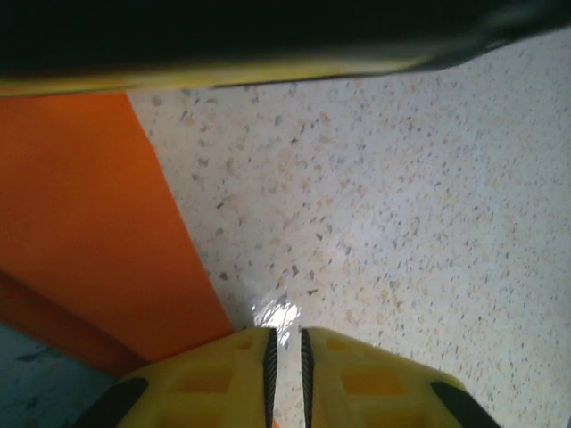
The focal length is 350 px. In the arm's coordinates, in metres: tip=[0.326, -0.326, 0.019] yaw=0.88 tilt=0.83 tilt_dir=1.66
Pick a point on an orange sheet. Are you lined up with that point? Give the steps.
Orange sheet: pixel (94, 236)
Going straight down, the gripper lands at: (268, 332)
Gap right in the picture ≈ -0.048 m
Gap up in the picture ≈ 0.028 m
Picture right, in the arm's axes = (cos(yaw), sin(yaw)) = (cos(0.88), sin(0.88)) = (0.637, 0.771)
Picture up, in the arm's axes = (-sin(yaw), cos(yaw)) = (-0.771, 0.637)
Move = gap right × picture right + gap up × picture up = -0.048 × (0.637, 0.771) + 0.028 × (-0.771, 0.637) = (-0.052, -0.019) m
Target = tip + move = (0.326, -0.326) + (-0.052, -0.019) = (0.274, -0.345) m
Length of the move = √((-0.052)² + (-0.019)²) = 0.055 m
Lined up (within 0.02 m)? 0.055 ≥ 0.02, so no
